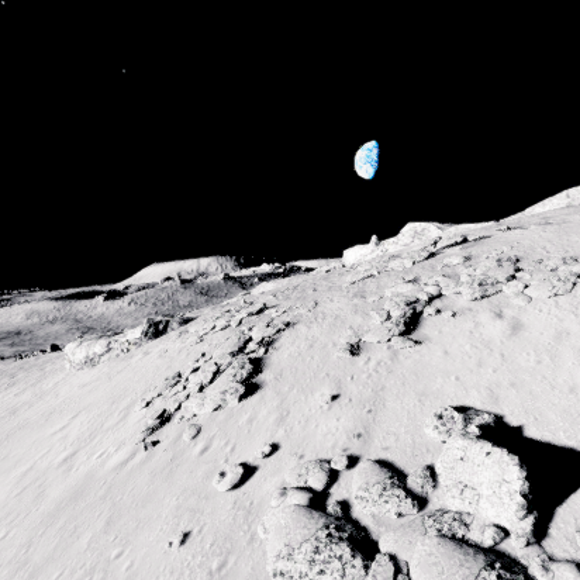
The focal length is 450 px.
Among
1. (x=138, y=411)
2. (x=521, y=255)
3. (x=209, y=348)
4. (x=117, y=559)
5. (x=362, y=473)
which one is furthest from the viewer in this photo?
(x=209, y=348)

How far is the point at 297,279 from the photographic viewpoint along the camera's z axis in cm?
4251

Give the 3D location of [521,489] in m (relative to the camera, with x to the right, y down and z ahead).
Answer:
(4.79, 4.05, 9.34)

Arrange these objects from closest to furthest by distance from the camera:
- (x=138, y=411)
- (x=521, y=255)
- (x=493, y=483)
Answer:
(x=493, y=483), (x=521, y=255), (x=138, y=411)

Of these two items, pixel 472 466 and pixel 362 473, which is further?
pixel 362 473

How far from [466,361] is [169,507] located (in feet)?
33.5

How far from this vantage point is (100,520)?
15.4 meters

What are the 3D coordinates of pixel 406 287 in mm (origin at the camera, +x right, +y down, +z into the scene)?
(5513, -128, 20771)

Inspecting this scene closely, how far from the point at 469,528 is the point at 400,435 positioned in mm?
3514

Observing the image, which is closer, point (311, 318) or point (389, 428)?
point (389, 428)

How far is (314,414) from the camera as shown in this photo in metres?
15.5

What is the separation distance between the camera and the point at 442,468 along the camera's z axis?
11209 millimetres

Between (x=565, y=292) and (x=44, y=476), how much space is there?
22.0 metres

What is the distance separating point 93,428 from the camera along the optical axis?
23.2 metres

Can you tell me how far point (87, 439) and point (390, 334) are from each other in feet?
47.9

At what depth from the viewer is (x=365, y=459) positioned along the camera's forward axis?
1287 centimetres

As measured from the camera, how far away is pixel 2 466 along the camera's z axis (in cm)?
2396

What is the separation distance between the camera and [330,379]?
16938 millimetres

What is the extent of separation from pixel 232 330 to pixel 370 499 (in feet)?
59.5

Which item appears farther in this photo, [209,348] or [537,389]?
[209,348]

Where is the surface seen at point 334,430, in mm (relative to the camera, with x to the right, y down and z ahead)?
(1457, 4276, 14429)

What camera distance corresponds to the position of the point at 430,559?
30.5 ft

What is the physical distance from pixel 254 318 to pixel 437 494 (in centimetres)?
1878
